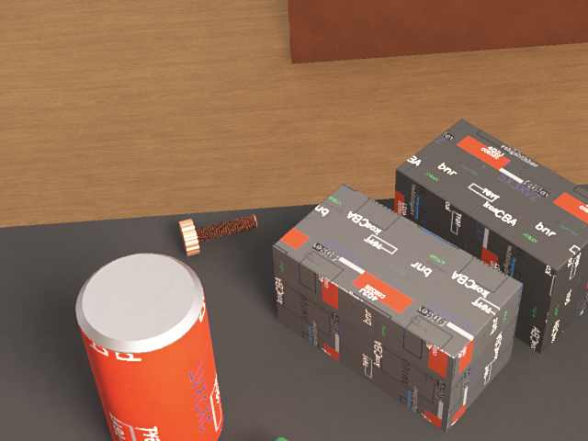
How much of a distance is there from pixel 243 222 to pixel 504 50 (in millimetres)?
1709

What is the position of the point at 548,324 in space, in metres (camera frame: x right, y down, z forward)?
(0.153, 0.063, 0.667)

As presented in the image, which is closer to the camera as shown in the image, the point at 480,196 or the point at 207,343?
the point at 207,343

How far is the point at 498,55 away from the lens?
2.338 metres

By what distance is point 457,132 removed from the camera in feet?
2.323

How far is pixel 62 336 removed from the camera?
710 millimetres

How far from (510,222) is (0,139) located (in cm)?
173.2

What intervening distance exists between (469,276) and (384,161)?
1.509 m

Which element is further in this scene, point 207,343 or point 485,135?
point 485,135

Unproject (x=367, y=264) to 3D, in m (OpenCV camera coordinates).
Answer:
(0.043, 0.025, 0.643)

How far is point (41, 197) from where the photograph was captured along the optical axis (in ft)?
6.902

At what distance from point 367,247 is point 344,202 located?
0.039 m

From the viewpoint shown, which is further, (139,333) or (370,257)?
(370,257)

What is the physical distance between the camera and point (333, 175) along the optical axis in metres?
2.114

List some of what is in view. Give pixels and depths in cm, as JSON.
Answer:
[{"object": "can", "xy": [151, 349], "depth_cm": 55.2}]

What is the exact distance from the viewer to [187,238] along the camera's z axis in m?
0.736

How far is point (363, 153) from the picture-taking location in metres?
2.150

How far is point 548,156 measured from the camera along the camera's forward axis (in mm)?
2124
